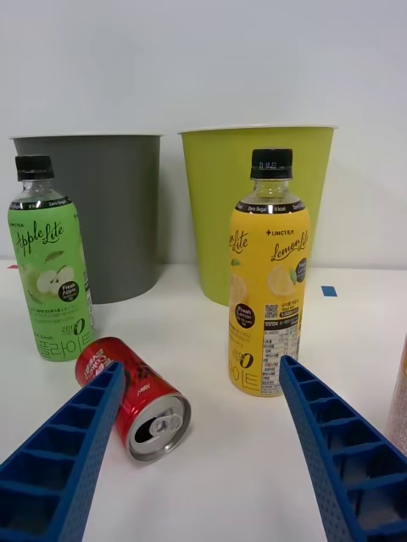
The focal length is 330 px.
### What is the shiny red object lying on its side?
It is a drink can that has been opened.

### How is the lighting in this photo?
Bright and fairly even

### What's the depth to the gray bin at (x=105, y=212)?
430 millimeters.

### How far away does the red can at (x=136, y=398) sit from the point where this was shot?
225 millimeters.

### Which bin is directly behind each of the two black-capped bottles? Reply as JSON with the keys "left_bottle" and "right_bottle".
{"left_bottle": "gray bin", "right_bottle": "yellow-green bin"}

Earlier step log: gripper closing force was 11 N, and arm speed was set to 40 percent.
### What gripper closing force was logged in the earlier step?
The logged gripper closing force was 11 N.

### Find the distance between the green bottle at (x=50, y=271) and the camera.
305 millimeters.

